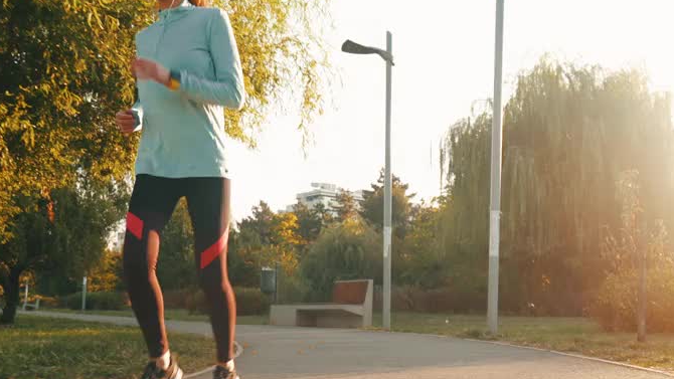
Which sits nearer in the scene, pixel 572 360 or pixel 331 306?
pixel 572 360

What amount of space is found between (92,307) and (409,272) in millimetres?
21278

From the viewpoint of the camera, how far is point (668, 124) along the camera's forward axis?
21.9m

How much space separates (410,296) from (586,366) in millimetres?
20890

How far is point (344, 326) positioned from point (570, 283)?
23.6 ft

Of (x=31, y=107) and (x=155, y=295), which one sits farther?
(x=31, y=107)

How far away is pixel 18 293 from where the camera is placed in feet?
65.0

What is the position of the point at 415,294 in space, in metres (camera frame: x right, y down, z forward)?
(2.76, 3.67, 27.72)

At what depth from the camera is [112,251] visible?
20.9 m

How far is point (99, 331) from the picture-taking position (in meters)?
13.3

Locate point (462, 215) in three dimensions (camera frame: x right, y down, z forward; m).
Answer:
(3.67, 0.78, 23.38)

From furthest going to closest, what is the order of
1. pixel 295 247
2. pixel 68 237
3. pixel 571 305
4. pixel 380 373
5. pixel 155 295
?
pixel 295 247 → pixel 571 305 → pixel 68 237 → pixel 380 373 → pixel 155 295

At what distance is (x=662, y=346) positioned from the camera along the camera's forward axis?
10.5 meters

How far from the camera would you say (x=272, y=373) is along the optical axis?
20.1 feet

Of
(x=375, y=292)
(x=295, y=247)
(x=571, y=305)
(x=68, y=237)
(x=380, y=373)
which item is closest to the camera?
(x=380, y=373)

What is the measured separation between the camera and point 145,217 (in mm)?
4019

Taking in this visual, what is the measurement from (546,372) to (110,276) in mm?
18612

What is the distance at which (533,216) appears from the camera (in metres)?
22.1

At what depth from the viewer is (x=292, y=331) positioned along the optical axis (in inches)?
630

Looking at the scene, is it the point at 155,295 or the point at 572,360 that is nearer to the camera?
the point at 155,295

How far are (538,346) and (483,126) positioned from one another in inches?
541

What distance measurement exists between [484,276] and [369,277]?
5700 millimetres

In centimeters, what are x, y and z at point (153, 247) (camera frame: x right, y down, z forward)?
(-92, 30, 400)
